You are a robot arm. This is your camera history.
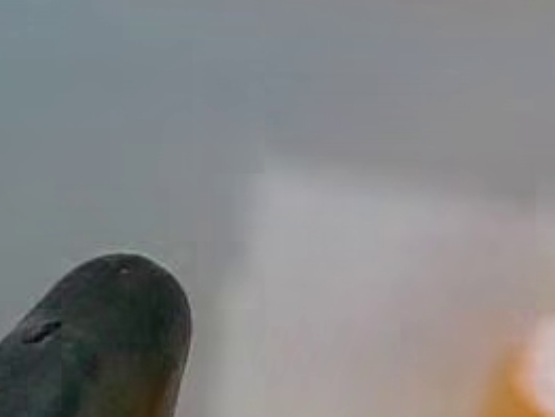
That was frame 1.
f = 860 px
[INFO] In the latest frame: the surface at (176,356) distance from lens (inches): 3.8
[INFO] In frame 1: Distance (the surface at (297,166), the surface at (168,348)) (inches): 4.9
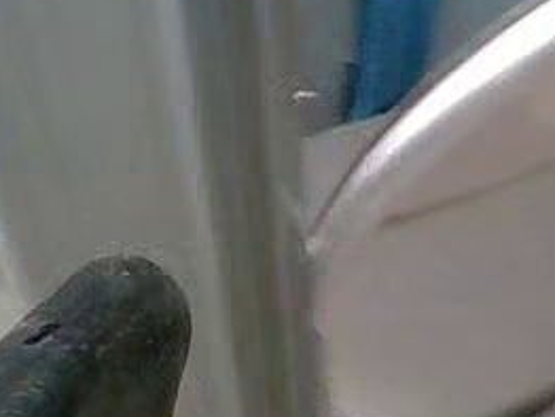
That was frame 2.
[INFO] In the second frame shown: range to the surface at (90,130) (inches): 12.6
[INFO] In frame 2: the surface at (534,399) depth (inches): 22.2
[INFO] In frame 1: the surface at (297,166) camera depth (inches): 8.4
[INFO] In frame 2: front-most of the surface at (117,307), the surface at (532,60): surface at (117,307)
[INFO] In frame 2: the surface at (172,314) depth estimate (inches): 3.9
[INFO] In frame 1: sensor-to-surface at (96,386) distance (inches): 2.9
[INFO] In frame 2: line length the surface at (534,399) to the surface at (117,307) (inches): 20.8
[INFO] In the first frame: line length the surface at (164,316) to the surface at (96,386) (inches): 0.7
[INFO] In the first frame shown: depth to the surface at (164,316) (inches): 3.6
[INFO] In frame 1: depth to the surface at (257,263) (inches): 8.9
